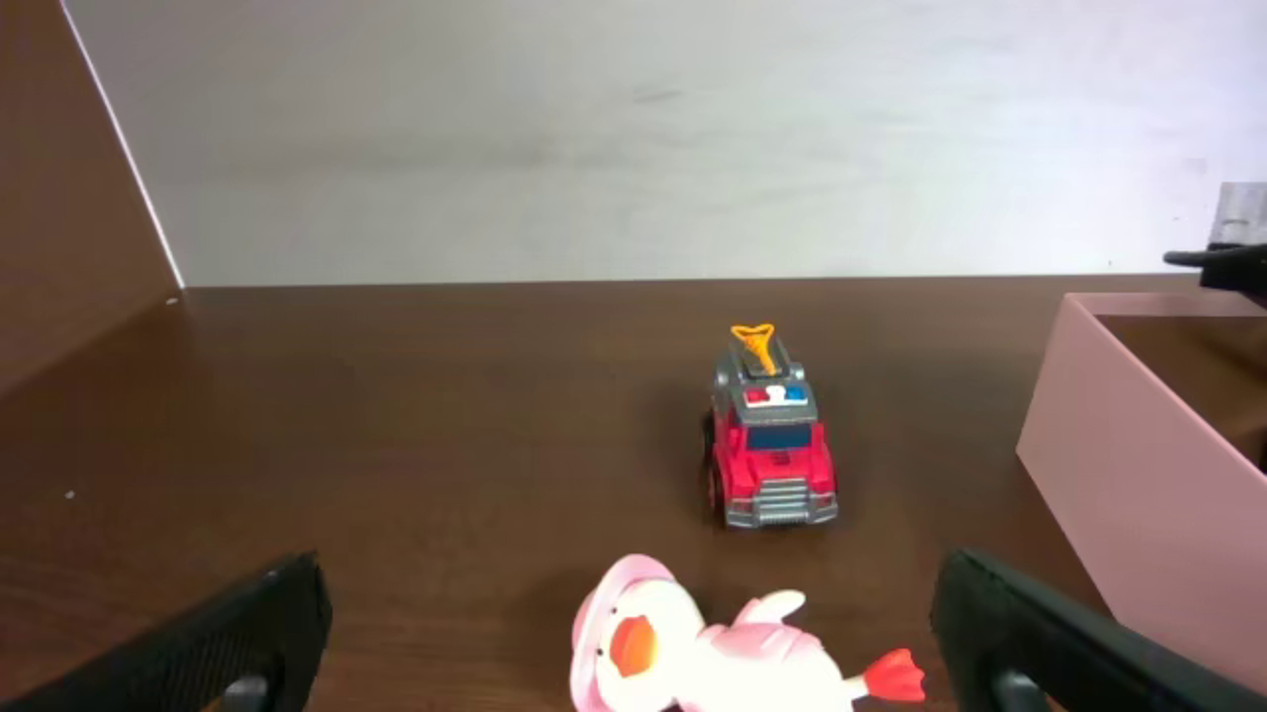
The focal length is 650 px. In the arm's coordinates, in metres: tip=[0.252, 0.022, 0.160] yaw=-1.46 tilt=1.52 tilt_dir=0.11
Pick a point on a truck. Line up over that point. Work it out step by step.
Truck: pixel (767, 457)
Going straight down, the gripper lands: below the image
Offset right in the image ≈ 0.061 m
Offset up in the image ≈ 0.193 m
Image right, in the arm's axes = (cos(yaw), sin(yaw)) = (cos(-1.46), sin(-1.46)) = (0.111, -0.994)
Image up, in the arm's axes = (-sin(yaw), cos(yaw)) = (0.994, 0.111)
Move = offset right · image right + offset up · image up = 0.061 · (0.111, -0.994) + 0.193 · (0.994, 0.111) = (0.199, -0.039) m
New position = tip + move = (0.252, 0.022) + (0.199, -0.039) = (0.451, -0.017) m
Distance to move = √(0.199² + (-0.039)²) = 0.203 m
Lined up to begin with (within 0.02 m)? 0.203 ≥ 0.02, so no
